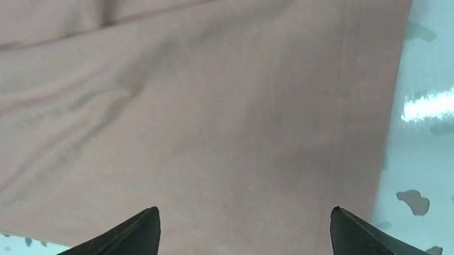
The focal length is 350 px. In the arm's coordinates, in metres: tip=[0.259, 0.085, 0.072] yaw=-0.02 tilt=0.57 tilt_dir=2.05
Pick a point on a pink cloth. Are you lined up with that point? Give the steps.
Pink cloth: pixel (214, 90)
Spot straight below the gripper: (276, 166)
Error right in the picture ~ -0.037 m
Error up in the picture ~ 0.042 m
Picture right, in the arm's axes = (cos(yaw), sin(yaw)) = (cos(-0.02), sin(-0.02)) = (1.000, -0.020)
Picture up, in the arm's axes = (-sin(yaw), cos(yaw)) = (0.020, 1.000)
Move = error right * picture right + error up * picture up = -0.037 * (1.000, -0.020) + 0.042 * (0.020, 1.000) = (-0.036, 0.043) m
New position = tip + move = (0.259, 0.085) + (-0.036, 0.043) = (0.223, 0.128) m
Length of the move = sqrt((-0.036)**2 + 0.043**2) = 0.056 m
Lined up (within 0.02 m)? 0.056 >= 0.02, so no
